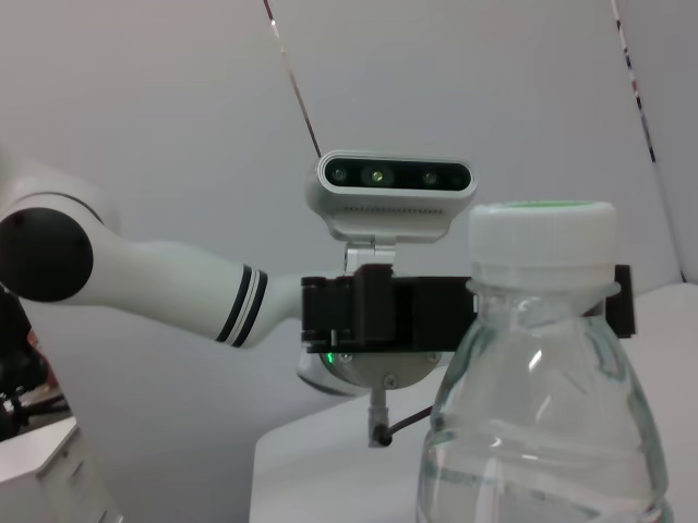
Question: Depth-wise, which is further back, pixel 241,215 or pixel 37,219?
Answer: Pixel 241,215

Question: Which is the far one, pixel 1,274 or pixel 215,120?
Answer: Pixel 215,120

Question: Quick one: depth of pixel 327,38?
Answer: Roughly 80.4 centimeters

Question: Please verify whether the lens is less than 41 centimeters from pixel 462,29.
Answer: No

